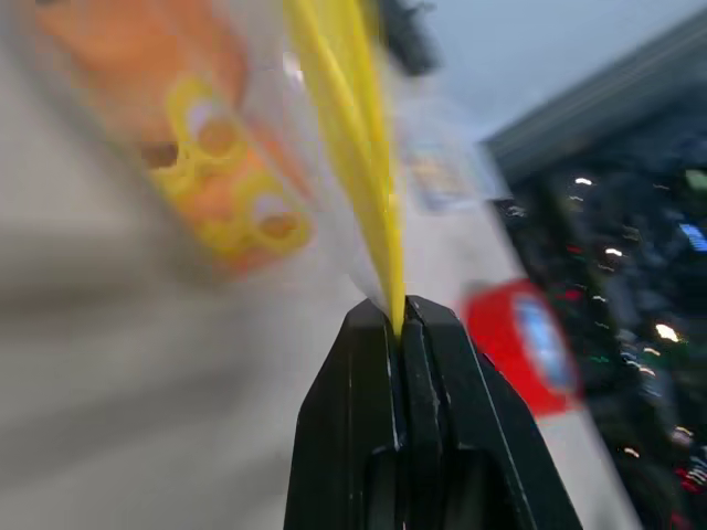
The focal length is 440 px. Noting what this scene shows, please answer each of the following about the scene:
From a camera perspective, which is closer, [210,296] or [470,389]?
[470,389]

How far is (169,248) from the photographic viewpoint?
0.486 ft

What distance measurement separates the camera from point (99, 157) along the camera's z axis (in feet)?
0.465

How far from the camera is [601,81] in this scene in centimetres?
65.4

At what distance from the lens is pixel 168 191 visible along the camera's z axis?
145 millimetres

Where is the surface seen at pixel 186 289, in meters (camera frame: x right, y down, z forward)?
(-0.056, 0.008, 0.147)

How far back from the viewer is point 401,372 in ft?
0.229

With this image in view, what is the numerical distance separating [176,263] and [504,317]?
0.793 feet

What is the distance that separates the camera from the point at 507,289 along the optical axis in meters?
0.340

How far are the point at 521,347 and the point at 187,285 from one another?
0.239 m

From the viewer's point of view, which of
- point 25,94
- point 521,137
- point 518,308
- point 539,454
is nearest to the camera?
point 539,454

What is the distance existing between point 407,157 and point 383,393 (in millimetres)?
320

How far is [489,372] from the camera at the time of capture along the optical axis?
6.7cm

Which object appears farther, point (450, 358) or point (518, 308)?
point (518, 308)

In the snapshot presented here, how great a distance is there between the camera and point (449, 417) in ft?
0.202

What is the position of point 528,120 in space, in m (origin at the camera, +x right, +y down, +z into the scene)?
(0.281, -0.229, 0.680)

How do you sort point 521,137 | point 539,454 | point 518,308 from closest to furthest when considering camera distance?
point 539,454, point 518,308, point 521,137

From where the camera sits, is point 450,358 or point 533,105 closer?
point 450,358

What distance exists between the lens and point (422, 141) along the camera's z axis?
411 mm

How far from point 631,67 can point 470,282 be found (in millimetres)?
507

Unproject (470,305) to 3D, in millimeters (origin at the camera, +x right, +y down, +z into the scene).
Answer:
(95, 31, 346)

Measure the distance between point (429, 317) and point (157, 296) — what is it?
3.88 inches
